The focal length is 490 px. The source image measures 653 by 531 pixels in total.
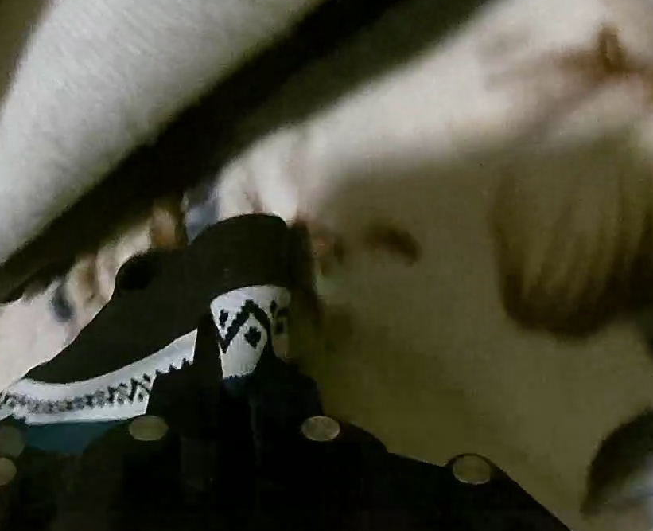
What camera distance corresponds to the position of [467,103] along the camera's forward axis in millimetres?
95

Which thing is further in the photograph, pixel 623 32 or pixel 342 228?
pixel 342 228

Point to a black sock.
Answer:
[161,310]

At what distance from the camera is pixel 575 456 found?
9.3cm

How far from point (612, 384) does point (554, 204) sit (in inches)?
1.57

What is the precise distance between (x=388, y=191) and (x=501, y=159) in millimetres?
27

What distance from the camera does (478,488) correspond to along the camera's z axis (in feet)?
0.241

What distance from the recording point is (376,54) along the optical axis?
10.2cm

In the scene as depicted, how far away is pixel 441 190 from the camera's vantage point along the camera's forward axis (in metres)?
0.102

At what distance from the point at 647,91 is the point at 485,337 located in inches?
2.41

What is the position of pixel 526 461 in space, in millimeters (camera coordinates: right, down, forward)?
(47, 45, 99)

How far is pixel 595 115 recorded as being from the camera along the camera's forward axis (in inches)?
3.25

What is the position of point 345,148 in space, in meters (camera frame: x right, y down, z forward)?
(0.005, -0.027, 0.111)

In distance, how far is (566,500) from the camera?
0.094m

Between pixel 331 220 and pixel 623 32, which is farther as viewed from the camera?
pixel 331 220

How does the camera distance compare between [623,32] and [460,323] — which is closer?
[623,32]

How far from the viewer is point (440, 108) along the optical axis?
0.323 feet
